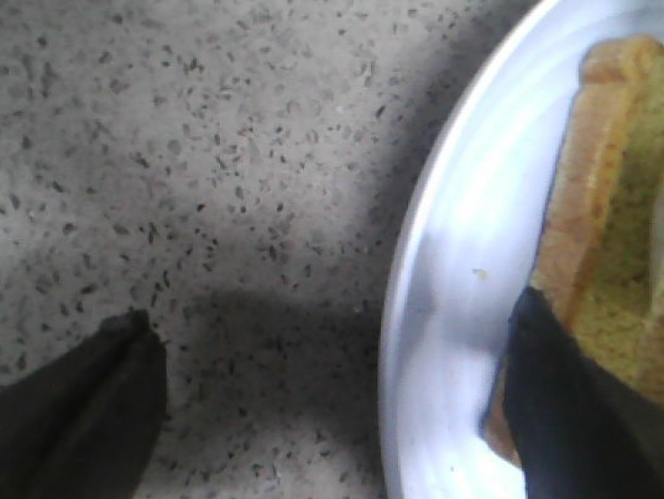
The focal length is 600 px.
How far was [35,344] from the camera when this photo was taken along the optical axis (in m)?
0.129

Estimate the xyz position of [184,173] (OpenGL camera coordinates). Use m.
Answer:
(-0.033, 0.017, -0.137)

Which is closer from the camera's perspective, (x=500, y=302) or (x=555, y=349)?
(x=555, y=349)

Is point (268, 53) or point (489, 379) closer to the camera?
point (268, 53)

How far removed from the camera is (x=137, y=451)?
10.0 centimetres

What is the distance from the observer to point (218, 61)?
137 mm

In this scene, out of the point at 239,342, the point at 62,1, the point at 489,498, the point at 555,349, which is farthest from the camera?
the point at 489,498

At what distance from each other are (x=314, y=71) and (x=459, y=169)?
0.044 metres

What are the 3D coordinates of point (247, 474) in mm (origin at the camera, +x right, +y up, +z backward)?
(-20, -54, -149)

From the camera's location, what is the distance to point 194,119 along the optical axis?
13.6 cm

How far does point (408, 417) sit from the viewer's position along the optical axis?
148 mm

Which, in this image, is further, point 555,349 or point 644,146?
point 644,146

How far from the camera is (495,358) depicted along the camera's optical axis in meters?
0.166

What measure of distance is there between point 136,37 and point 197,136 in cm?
2.4

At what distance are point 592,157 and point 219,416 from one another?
114 mm

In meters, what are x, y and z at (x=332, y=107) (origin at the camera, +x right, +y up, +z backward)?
(0.000, 0.035, -0.149)

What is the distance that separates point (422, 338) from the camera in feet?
0.501

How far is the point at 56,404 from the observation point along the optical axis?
79 mm

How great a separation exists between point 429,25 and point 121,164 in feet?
0.281

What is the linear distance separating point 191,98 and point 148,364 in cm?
6.3

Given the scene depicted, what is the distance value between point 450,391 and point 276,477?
0.048 m

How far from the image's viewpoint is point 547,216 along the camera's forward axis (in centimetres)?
16.7

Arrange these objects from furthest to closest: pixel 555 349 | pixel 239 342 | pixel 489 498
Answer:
pixel 489 498 → pixel 239 342 → pixel 555 349
